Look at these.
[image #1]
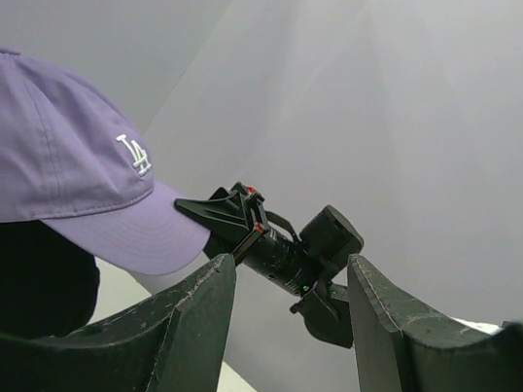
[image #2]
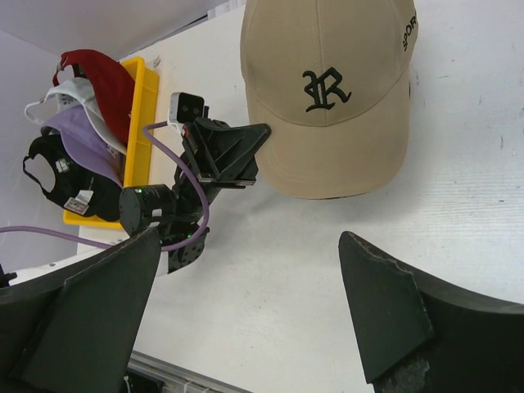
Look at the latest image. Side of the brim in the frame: right.
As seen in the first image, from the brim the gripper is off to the right.
